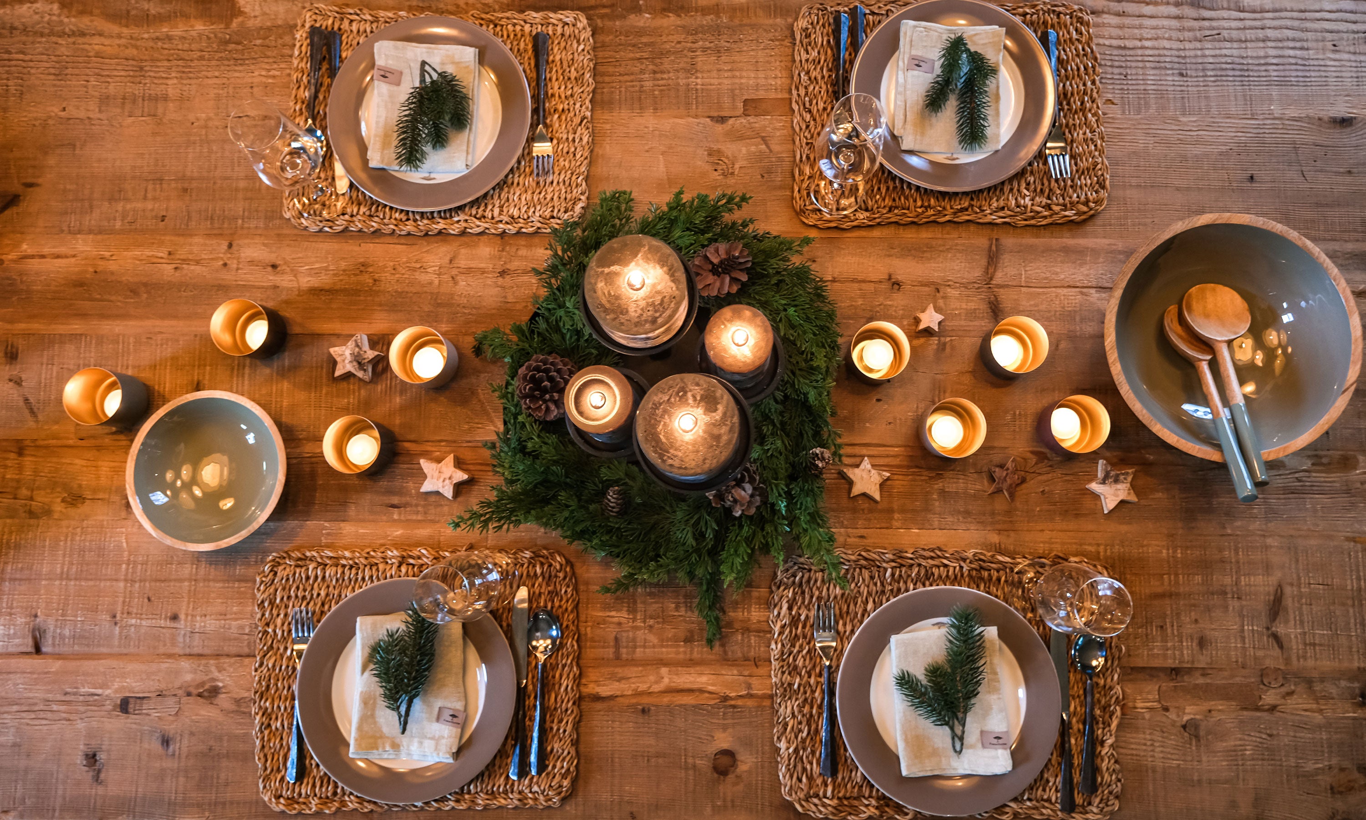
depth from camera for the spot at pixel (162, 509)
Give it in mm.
1094

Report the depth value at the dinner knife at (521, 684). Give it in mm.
1068

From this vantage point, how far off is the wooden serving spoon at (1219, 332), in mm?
1054

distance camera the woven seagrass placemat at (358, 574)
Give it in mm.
1101

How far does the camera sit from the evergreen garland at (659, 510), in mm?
973

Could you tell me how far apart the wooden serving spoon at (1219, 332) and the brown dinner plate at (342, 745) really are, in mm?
1247

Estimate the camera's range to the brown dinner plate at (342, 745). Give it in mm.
1054

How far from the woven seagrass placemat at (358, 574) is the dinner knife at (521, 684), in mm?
265

